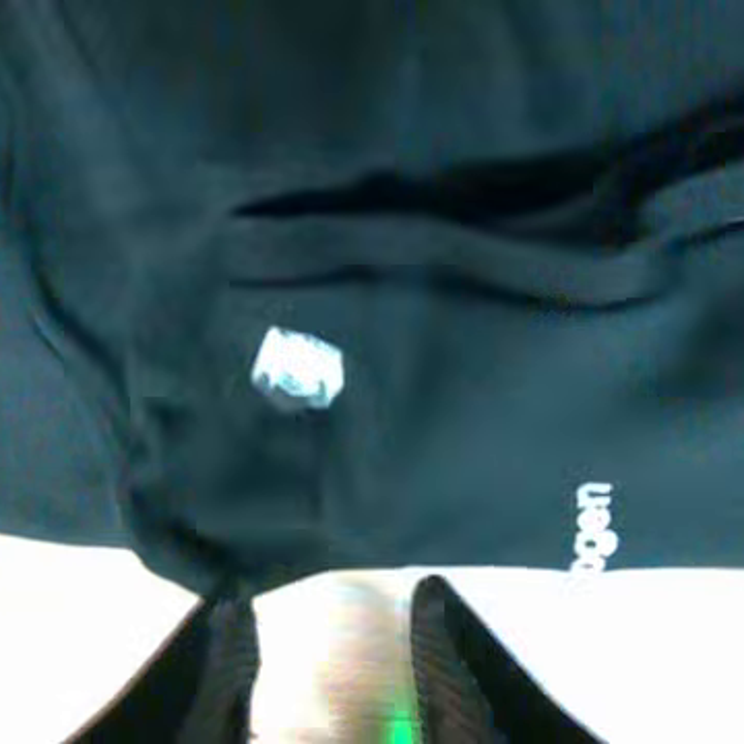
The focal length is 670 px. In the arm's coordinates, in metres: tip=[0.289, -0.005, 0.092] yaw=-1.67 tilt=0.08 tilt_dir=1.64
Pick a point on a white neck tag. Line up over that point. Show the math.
White neck tag: pixel (296, 370)
Spot straight below the gripper: (361, 332)
Gap right in the image ≈ -0.018 m
Gap up in the image ≈ -0.014 m
Image right, in the arm's axes = (cos(yaw), sin(yaw)) = (cos(-1.67), sin(-1.67)) = (-0.099, -0.995)
Image up, in the arm's axes = (-sin(yaw), cos(yaw)) = (0.995, -0.099)
Move = gap right · image right + gap up · image up = -0.018 · (-0.099, -0.995) + (-0.014) · (0.995, -0.099) = (-0.012, 0.019) m
Target = tip + move = (0.289, -0.005) + (-0.012, 0.019) = (0.277, 0.014) m
Distance to move = √((-0.012)² + 0.019²) = 0.022 m
Already lined up (within 0.02 m)? 0.022 ≥ 0.02, so no
